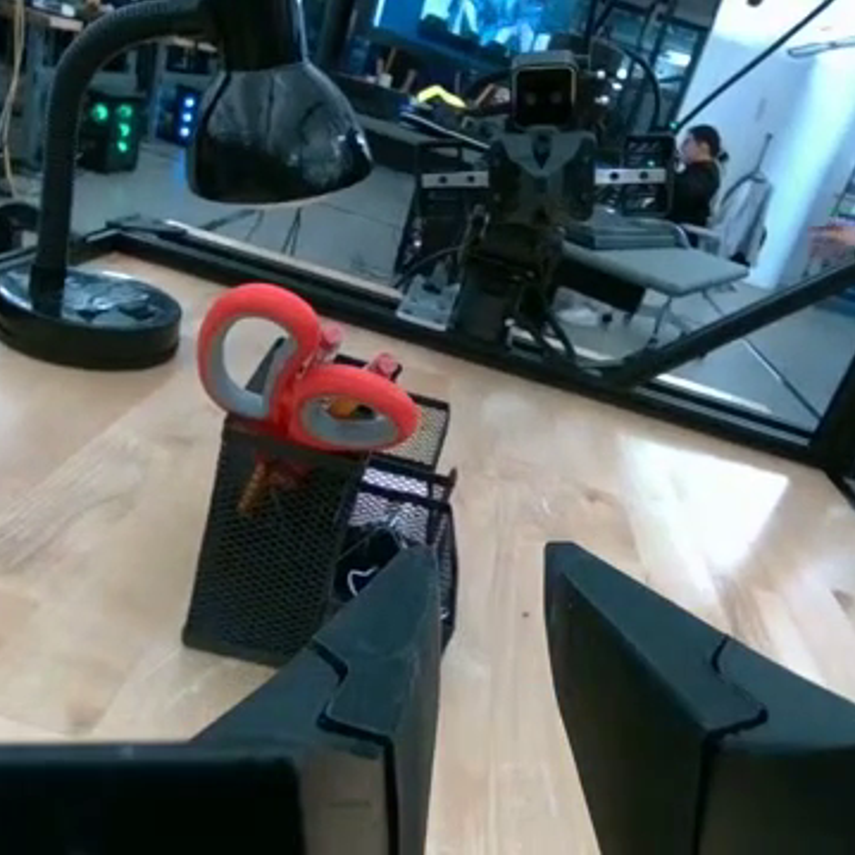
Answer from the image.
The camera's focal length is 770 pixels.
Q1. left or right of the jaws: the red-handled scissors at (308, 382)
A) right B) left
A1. B)

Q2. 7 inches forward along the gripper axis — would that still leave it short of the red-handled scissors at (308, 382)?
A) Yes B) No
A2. B)

